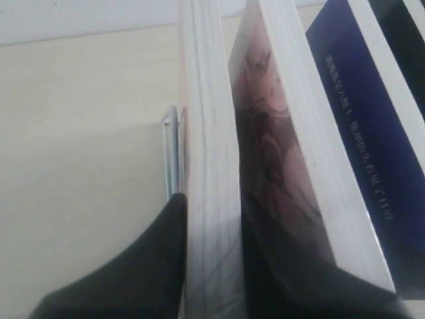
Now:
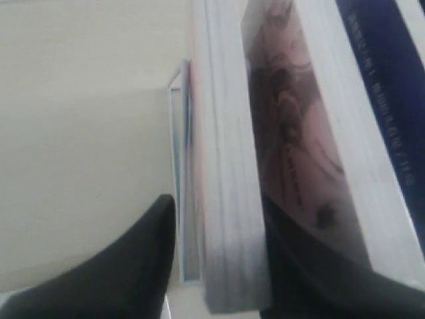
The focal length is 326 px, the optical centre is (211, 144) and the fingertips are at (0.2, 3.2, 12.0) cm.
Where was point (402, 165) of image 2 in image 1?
[381, 202]
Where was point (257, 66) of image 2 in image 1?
[242, 106]
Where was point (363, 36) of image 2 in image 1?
[340, 78]
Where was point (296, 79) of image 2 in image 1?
[276, 123]
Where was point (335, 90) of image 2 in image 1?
[310, 134]
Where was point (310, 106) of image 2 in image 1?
[289, 151]
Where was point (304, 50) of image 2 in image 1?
[282, 97]
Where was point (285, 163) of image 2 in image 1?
[270, 202]
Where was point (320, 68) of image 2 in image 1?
[297, 114]
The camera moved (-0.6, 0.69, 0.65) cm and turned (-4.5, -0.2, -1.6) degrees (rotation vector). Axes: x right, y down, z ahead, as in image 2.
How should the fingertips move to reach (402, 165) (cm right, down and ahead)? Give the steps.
In image 1: (381, 202)
Lens distortion: small
With the camera's turn undone = (381, 202) rotated by (4.5, 0.2, 1.6) degrees = (379, 181)
Parallax in x = 379 − 402 = -23 px
Pixels from centre = 379 − 211 = 168 px
Depth = (focal length × move right − pixels from centre × move ahead) / parallax = (326 × (-0.6) − 168 × 0.65) / (-23) = (-195.6 − 109.2) / (-23) = -304.8 / (-23) = 13.3 cm
Right of the camera = (x − centre x) × depth / focal length = (402 − 211) × 13.3 / 326 = 7.8 cm
Down from the camera = (y − centre y) × depth / focal length = (165 − 144) × 13.3 / 326 = 0.9 cm
From the fingertips = (right, down, depth) − fingertips = (7.8, 0.9, 13.3) − (0.2, 3.2, 12.0) = (7.6, -2.3, 1.3) cm
If I closed now, would that point be between the fingertips? no
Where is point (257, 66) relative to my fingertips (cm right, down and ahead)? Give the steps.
In image 1: (242, 106)
Lens distortion: small
With the camera's turn undone = (242, 106) rotated by (4.5, 0.2, 1.6) degrees = (245, 81)
Parallax in y = 81 − 66 = 15 px
Pixels from centre = 81 − 144 = -63 px
Depth = (focal length × move down − pixels from centre × move ahead) / parallax = (326 × 0.69 − (-63) × 0.65) / 15 = (224.94 − (-40.95)) / 15 = 265.89 / 15 = 17.7 cm
Right of the camera = (x − centre x) × depth / focal length = (257 − 211) × 17.7 / 326 = 2.5 cm
Down from the camera = (y − centre y) × depth / focal length = (66 − 144) × 17.7 / 326 = -4.2 cm
From the fingertips = (right, down, depth) − fingertips = (2.5, -4.2, 17.7) − (0.2, 3.2, 12.0) = (2.3, -7.4, 5.7) cm
If I closed now, would that point be between the fingertips? no
